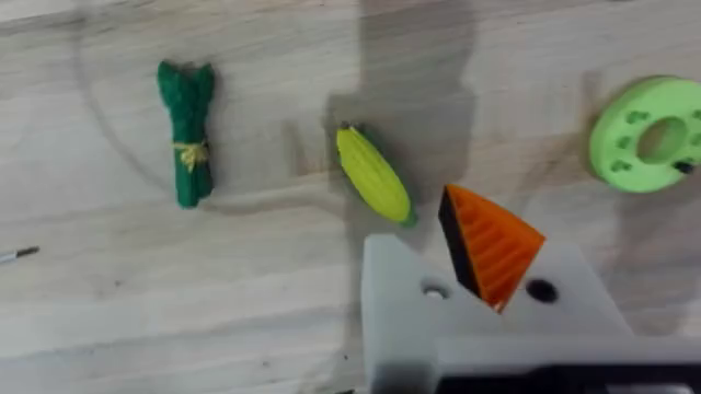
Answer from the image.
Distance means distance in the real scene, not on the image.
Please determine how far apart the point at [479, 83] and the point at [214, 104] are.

In the real scene, the point at [479, 83] and the point at [214, 104] are separated by 19.8 centimetres, point to point.

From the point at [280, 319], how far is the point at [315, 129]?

The point at [315, 129] lies at a distance from the point at [280, 319] of about 17.7 centimetres.

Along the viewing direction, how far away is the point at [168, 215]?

The distance between the lens and the point at [168, 215] is 32.5 centimetres.

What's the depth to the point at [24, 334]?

From the viewpoint of this photo, the point at [24, 334] is 35.6 centimetres away.

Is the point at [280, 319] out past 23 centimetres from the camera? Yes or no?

Yes.

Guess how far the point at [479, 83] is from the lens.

The point at [479, 83] appears at a camera distance of 29.9 centimetres.

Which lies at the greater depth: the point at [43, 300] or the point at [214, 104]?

Between the point at [43, 300] and the point at [214, 104], the one lying at greater depth is the point at [43, 300].

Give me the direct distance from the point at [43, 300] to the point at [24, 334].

The straight-line distance between the point at [43, 300] and the point at [24, 334] is 4.2 centimetres.

